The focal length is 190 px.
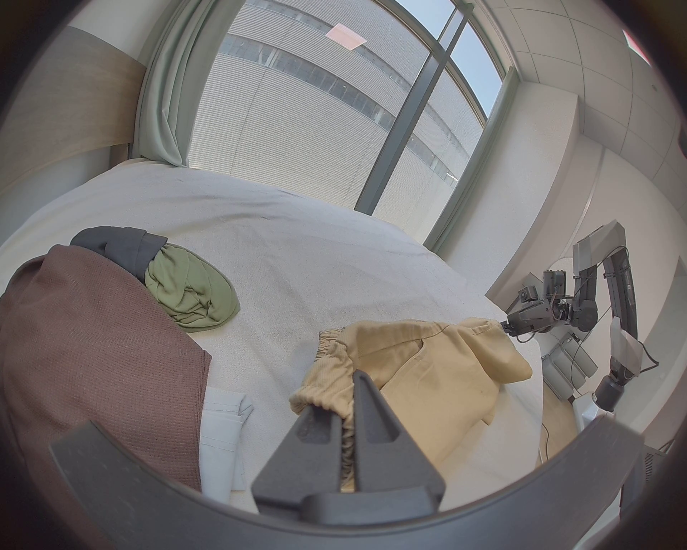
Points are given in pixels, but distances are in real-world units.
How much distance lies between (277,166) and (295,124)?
0.284m

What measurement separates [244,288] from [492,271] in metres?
2.133

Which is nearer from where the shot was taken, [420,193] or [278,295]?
[278,295]

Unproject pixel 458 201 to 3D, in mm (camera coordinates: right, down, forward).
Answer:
(1238, -797, 1699)

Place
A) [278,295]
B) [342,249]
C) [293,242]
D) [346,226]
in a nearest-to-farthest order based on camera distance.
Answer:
[278,295]
[293,242]
[342,249]
[346,226]

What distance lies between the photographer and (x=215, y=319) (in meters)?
0.185

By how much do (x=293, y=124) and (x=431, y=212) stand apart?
1607 mm

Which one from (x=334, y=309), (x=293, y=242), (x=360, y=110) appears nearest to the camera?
(x=334, y=309)

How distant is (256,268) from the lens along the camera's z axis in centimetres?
30.8

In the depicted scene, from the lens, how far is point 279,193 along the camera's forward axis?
34.05 inches

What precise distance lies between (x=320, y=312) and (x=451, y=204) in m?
2.044

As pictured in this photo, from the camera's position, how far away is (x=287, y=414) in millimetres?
151

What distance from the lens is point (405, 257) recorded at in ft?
2.652

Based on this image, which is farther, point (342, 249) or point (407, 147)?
point (407, 147)

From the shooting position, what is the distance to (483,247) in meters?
1.634

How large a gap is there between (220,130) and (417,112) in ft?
4.441

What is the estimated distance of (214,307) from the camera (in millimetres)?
188

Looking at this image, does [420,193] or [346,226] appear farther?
[420,193]

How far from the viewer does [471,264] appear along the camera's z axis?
1.737 m

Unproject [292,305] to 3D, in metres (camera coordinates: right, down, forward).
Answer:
(-0.076, 0.046, 0.275)

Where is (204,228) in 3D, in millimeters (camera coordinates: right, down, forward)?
(-289, -97, 325)

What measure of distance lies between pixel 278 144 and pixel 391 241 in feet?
2.948

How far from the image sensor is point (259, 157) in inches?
37.24
